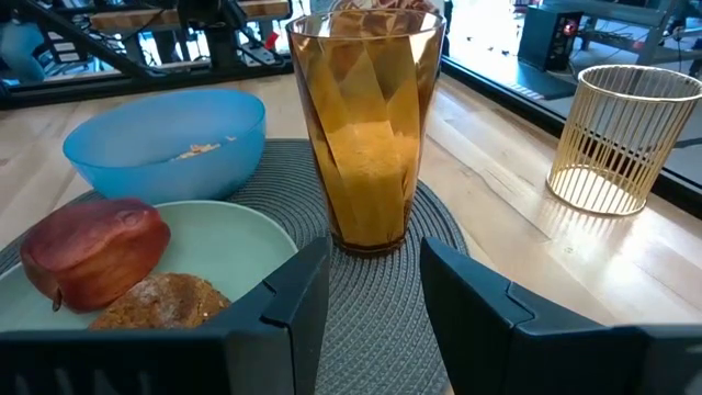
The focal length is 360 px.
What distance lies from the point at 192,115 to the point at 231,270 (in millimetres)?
222

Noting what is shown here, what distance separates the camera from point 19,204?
13.45 inches

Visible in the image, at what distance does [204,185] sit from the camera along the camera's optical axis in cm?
29.0

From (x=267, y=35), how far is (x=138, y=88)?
24.8 centimetres

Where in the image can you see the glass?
(368, 122)

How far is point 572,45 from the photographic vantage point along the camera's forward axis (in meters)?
2.647

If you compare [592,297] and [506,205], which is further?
[506,205]

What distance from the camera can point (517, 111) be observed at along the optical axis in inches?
18.56

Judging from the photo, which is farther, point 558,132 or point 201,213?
point 558,132

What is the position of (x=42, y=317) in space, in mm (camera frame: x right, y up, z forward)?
(-185, -72, 214)

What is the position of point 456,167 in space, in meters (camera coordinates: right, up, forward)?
(0.112, 0.033, 0.370)

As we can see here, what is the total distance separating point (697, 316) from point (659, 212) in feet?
0.364

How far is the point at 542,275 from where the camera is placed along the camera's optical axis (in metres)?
0.251

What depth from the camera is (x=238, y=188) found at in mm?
337

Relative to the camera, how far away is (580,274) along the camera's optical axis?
250 millimetres

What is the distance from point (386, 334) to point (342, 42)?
16.6 cm

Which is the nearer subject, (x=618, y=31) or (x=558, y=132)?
(x=558, y=132)

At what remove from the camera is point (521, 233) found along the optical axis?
0.288 m
